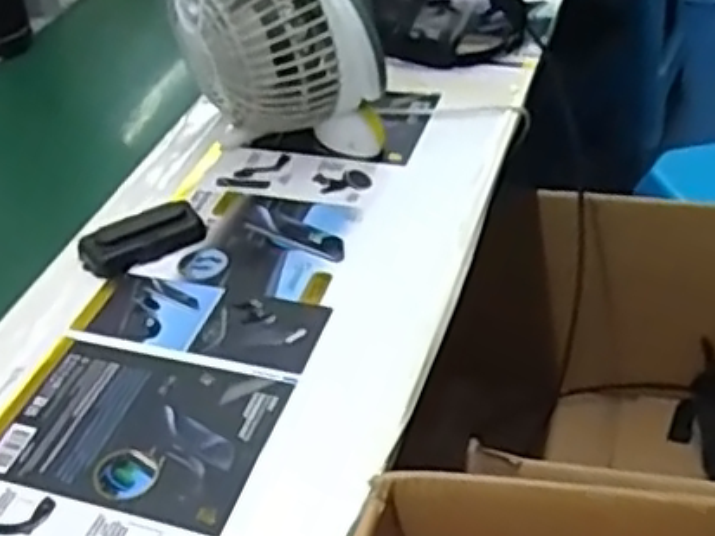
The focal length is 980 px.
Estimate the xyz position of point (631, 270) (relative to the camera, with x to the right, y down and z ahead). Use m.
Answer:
(0.298, 0.004, 1.106)

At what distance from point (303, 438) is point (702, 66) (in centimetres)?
223.8

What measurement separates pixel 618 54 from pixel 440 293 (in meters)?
1.420

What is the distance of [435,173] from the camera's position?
2.944ft

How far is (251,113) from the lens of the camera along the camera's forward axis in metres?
0.884

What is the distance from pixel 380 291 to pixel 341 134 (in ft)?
0.698

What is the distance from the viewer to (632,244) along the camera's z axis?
42.68 inches

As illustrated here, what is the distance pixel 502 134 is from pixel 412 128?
87 millimetres

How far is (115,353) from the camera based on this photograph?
731 mm

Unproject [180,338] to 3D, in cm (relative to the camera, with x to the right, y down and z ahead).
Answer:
(-13.6, 5.4, 74.1)

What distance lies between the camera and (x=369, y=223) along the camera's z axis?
845mm

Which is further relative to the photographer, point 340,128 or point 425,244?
point 340,128

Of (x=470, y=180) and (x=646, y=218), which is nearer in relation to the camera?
(x=470, y=180)

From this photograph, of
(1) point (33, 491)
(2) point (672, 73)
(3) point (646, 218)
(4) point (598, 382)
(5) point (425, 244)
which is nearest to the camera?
(1) point (33, 491)

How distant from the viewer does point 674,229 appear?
3.491 feet

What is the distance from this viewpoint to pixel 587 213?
105.3 cm

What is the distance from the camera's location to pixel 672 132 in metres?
2.250

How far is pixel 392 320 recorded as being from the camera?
737 millimetres

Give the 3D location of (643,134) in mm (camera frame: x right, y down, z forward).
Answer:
(600, -283, 2148)

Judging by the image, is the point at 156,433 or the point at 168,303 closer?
the point at 156,433

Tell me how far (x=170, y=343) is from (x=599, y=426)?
0.666m

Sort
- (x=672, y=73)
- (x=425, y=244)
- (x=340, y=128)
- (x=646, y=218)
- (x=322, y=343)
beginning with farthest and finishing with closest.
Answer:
(x=672, y=73)
(x=646, y=218)
(x=340, y=128)
(x=425, y=244)
(x=322, y=343)

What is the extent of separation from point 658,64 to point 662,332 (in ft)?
3.735
